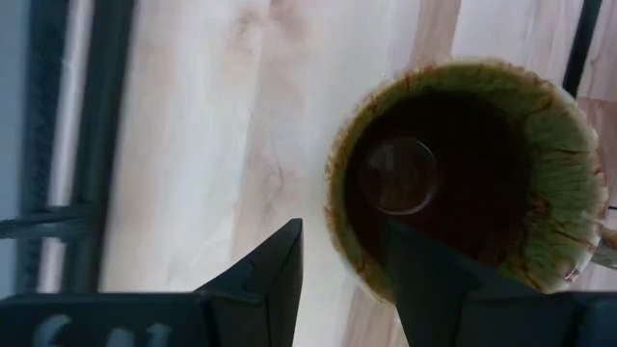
Checking the spot at pixel [520, 105] against the spot at pixel [163, 27], the one with less depth is the spot at pixel [520, 105].
From the camera's viewpoint, the farther of the spot at pixel [581, 143] and the spot at pixel [242, 86] is the spot at pixel [242, 86].
Along the camera's viewing axis, the spot at pixel [155, 112] is 23.2 cm out.
The spot at pixel [117, 74] appears at a camera distance of 22.7 cm.
From the viewpoint of this photo, the spot at pixel [421, 129] is 20.9 cm away.
